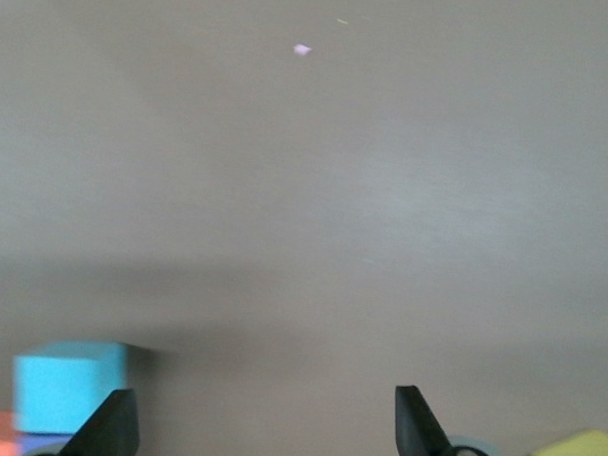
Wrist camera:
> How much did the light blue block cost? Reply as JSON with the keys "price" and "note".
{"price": null, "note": "The price of the light blue block can't be told from the photo."}
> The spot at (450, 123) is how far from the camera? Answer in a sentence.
It's 40.8 centimetres away.
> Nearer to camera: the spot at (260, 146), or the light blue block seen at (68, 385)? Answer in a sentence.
The light blue block seen at (68, 385) sits closer.
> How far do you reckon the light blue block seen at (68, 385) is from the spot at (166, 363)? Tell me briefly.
Best guess: 8.5 centimetres.
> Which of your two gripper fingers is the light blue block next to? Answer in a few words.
The left one.
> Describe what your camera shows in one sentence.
A mostly bare grey surface with a few colourful blocks along the bottom edge, a small pale scrap near the top, and dark gripper fingers poking in from below.
